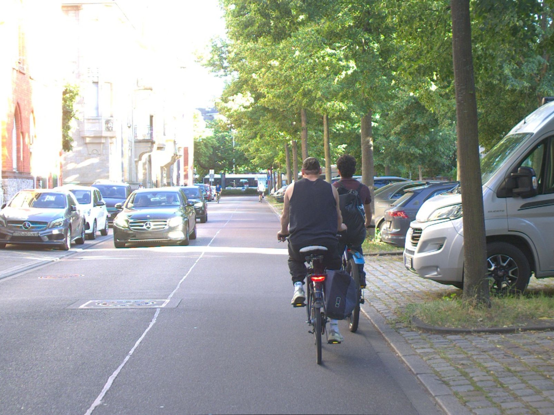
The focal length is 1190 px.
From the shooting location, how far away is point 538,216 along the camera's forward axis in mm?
13922

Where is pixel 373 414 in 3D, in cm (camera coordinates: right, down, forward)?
(64, 136, 786)

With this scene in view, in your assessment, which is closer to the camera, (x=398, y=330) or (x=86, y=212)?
(x=398, y=330)

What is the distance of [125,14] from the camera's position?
224ft

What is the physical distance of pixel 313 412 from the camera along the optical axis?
794 centimetres

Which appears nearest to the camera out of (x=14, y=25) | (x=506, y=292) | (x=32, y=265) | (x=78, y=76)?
(x=506, y=292)

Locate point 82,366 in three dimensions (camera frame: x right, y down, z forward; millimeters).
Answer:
(-1582, 1289, 9678)

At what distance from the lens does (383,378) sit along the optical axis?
910 centimetres

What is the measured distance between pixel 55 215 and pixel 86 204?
146cm

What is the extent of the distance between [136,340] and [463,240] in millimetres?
4497

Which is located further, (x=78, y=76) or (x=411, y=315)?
(x=78, y=76)

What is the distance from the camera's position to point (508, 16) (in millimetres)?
11602

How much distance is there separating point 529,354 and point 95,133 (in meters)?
59.6

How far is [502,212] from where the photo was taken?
1390 cm

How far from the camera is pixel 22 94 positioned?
39.2 m

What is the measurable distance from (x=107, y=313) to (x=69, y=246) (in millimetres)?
15731

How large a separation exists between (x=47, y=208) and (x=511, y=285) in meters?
16.5

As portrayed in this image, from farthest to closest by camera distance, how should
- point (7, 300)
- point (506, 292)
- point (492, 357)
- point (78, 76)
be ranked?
point (78, 76), point (7, 300), point (506, 292), point (492, 357)

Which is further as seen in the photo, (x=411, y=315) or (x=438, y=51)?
(x=438, y=51)

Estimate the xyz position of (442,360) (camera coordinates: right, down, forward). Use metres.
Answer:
(1.38, 1.27, 9.91)

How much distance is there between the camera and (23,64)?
39.5 metres

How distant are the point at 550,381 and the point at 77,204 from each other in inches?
845

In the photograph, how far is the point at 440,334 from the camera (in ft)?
37.0
